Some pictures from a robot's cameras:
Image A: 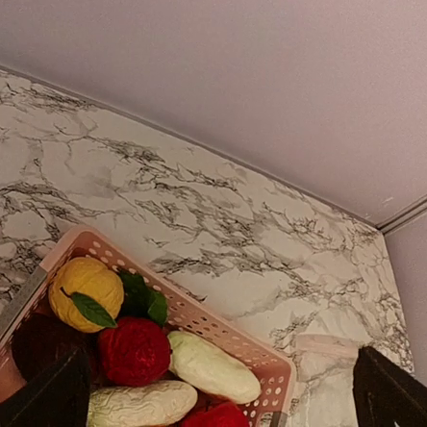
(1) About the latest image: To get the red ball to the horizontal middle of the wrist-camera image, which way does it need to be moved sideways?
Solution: right
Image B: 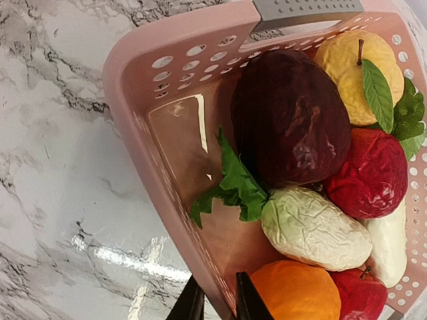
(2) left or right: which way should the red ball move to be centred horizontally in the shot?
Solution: left
